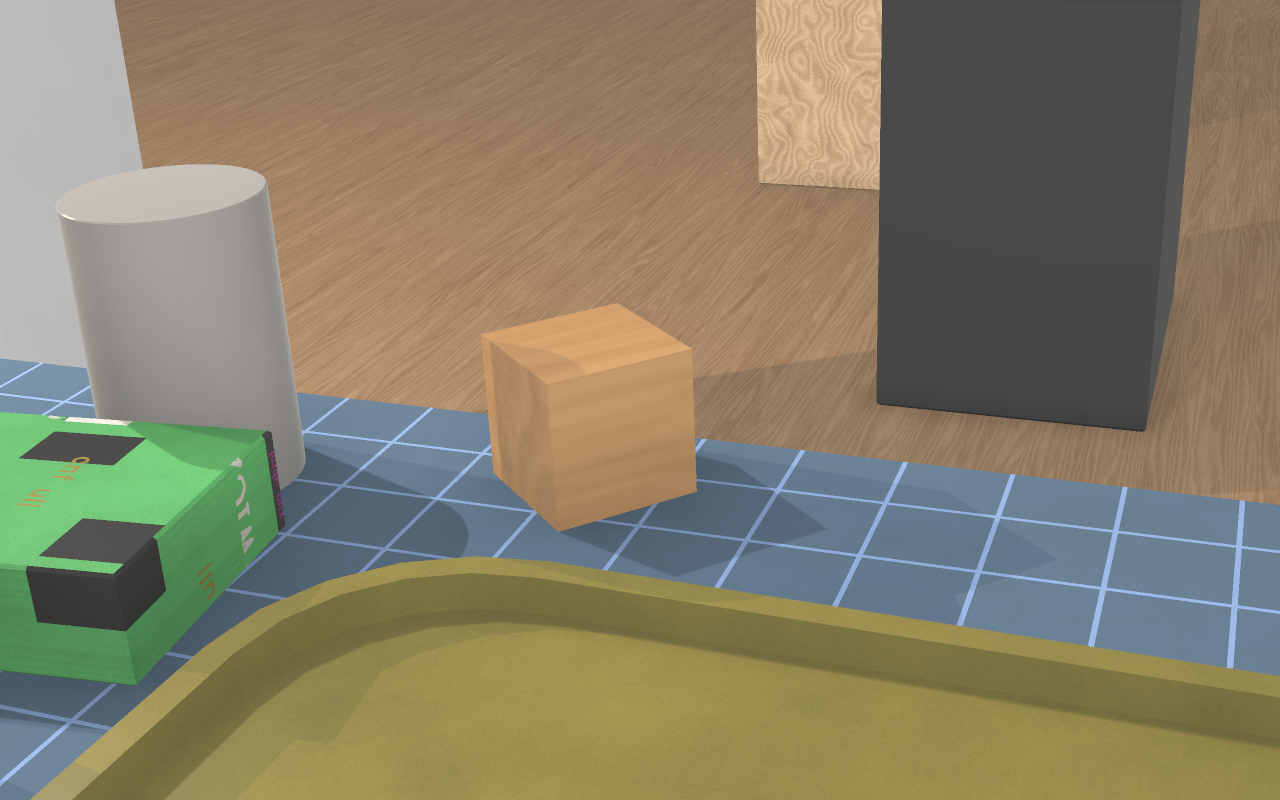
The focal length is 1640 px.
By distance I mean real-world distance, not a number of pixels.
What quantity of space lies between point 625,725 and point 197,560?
0.111m

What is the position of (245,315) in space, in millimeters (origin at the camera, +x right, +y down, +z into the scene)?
(-98, -21, 407)

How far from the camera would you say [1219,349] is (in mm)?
2081

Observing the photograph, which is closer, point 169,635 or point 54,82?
point 169,635

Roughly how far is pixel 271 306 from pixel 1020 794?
223mm

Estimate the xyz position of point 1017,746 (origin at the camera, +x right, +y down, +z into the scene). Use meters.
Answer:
(0.071, 0.065, 0.309)

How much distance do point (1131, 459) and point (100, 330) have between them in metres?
1.559

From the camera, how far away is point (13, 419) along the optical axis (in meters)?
0.412

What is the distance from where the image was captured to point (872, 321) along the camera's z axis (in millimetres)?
2224

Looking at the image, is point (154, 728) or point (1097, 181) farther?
point (1097, 181)

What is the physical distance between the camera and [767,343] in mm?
2168

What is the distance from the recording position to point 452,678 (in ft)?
1.113

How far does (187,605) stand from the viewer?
14.38 inches

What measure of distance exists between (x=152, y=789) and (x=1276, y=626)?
0.232 metres

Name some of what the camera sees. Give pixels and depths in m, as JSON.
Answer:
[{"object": "cylinder", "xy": [183, 302], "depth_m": 0.397}]

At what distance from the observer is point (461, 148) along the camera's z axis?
3.157 m

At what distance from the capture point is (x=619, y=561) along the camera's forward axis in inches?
15.25

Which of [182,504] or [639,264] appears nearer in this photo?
[182,504]
